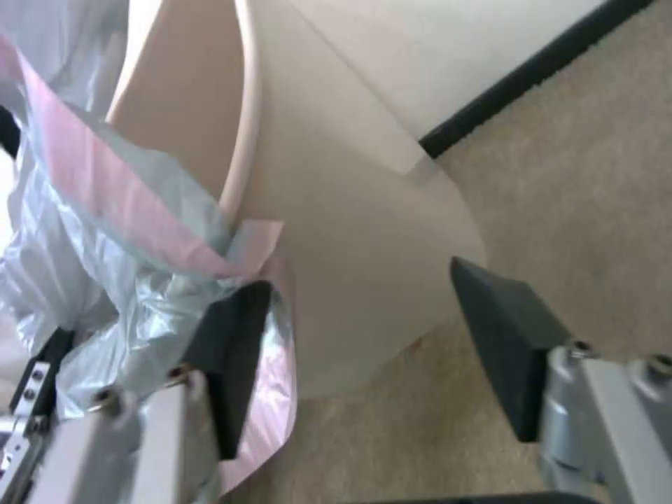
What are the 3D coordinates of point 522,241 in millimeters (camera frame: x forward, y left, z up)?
(593, -322, 14)

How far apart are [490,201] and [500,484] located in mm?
375

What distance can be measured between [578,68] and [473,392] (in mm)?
494

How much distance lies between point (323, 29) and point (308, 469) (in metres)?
0.632

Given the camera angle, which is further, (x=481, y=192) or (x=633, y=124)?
(x=481, y=192)

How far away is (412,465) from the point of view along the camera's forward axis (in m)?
0.568

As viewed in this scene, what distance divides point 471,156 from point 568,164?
0.605ft

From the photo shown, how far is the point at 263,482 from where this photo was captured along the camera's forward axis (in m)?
0.753

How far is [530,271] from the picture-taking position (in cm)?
56.4

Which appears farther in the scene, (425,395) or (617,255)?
(425,395)

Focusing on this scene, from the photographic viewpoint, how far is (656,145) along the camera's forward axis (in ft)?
1.680

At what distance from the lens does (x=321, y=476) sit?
0.665 m

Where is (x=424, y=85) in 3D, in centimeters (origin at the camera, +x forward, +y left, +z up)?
(68.4, -17.4, 25.0)

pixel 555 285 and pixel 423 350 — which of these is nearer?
pixel 555 285

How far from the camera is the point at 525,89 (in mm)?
684

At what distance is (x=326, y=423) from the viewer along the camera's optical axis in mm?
703

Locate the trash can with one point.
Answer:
[349, 231]

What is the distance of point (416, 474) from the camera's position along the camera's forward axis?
1.832 feet
